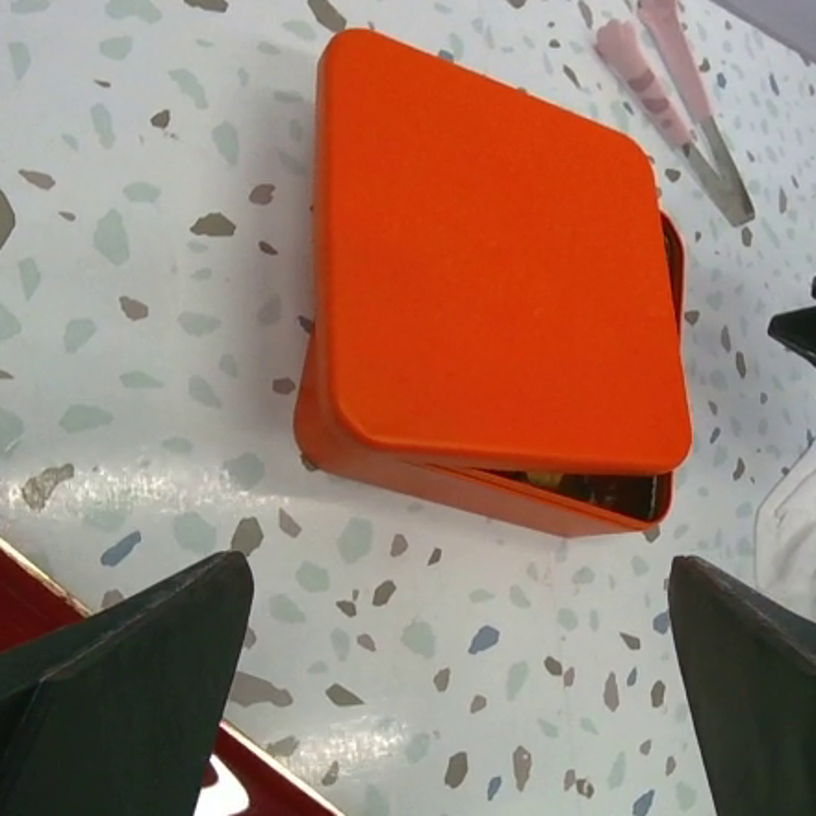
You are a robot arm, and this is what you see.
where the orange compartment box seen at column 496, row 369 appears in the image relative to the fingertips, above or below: Above.
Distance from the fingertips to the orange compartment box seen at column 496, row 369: 0.160 m.
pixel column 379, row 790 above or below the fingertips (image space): Below.
